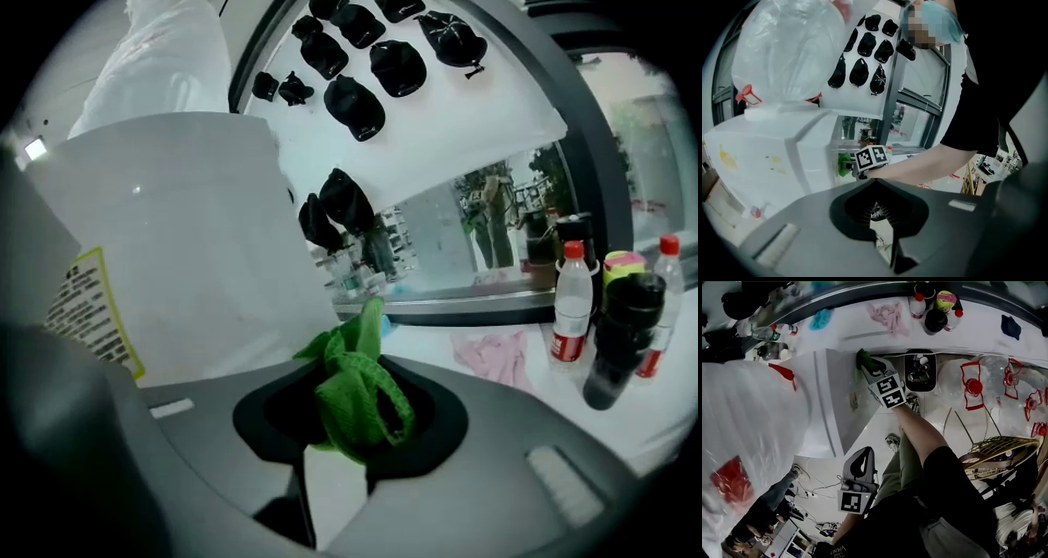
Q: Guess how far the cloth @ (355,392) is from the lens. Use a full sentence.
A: In camera coordinates, the cloth @ (355,392) has a depth of 7.6 centimetres.
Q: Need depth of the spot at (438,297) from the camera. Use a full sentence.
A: From the viewpoint of this photo, the spot at (438,297) is 52.5 centimetres away.
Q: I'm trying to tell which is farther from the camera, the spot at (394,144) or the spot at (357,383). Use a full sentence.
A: Of the spot at (394,144) and the spot at (357,383), the more distant from the viewpoint is the spot at (394,144).
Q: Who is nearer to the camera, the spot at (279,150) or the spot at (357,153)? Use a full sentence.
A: In the comparison between the spot at (279,150) and the spot at (357,153), the closer to the camera is the spot at (357,153).
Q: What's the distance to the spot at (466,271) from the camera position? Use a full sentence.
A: Along the camera's viewing axis, the spot at (466,271) is 50.4 centimetres out.
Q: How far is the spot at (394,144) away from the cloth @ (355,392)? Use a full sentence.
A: A string stretched from the spot at (394,144) to the cloth @ (355,392) would measure 55.1 centimetres.
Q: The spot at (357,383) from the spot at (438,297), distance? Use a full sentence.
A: In the real scene, the spot at (357,383) and the spot at (438,297) are separated by 53.6 centimetres, point to point.
